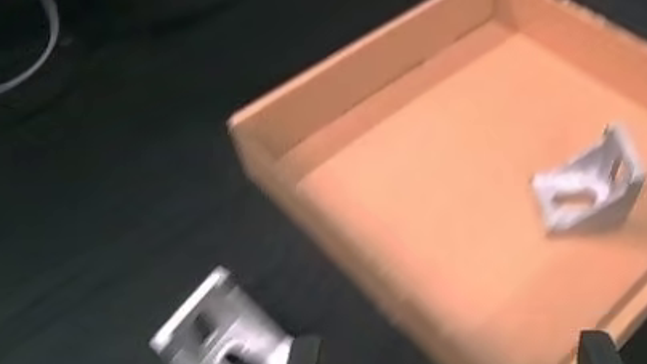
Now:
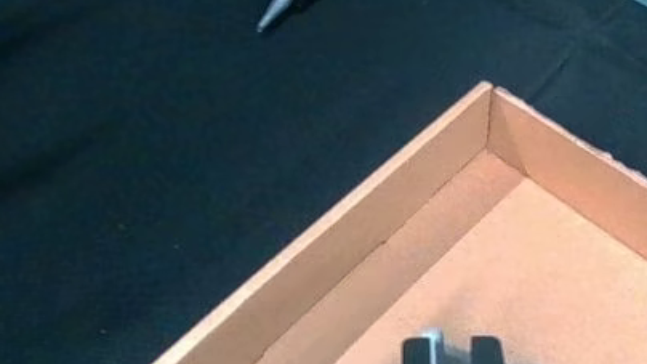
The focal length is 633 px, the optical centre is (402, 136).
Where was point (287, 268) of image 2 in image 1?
[367, 46]
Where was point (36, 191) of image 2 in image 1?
[195, 29]
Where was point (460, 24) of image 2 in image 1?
out of view
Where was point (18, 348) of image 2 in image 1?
[191, 104]
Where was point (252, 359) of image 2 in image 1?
[339, 110]
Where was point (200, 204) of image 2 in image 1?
[303, 40]
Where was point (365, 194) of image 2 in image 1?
[416, 14]
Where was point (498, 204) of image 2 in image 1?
[498, 47]
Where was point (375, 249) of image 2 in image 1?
[417, 65]
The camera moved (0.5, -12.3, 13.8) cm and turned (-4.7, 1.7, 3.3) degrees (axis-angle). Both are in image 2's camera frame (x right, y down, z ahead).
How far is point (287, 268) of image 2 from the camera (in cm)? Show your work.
In image 1: (367, 46)
Lens distortion: small
Corrected for the turn = (367, 46) rotated by (4.7, -1.7, -3.3) degrees = (341, -5)
Shift in y = -5 - 268 = -273 px
Pixels from centre = -5 - 136 = -141 px
Depth = (focal length · move down - pixels from centre · move ahead) / shift = (633 · (-12.3) - (-141) · 13.8) / (-273) = (-7785.9 - (-1945.8)) / (-273) = -5840.1 / (-273) = 21.4 cm
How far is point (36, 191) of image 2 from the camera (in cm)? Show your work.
In image 1: (195, 29)
Lens distortion: small
Corrected for the turn = (195, 29) rotated by (4.7, -1.7, -3.3) degrees = (163, -14)
Shift in y = -14 - 191 = -205 px
Pixels from centre = -14 - 136 = -150 px
Depth = (focal length · move down - pixels from centre · move ahead) / shift = (633 · (-12.3) - (-150) · 13.8) / (-205) = (-7785.9 - (-2070)) / (-205) = -5715.9 / (-205) = 27.9 cm
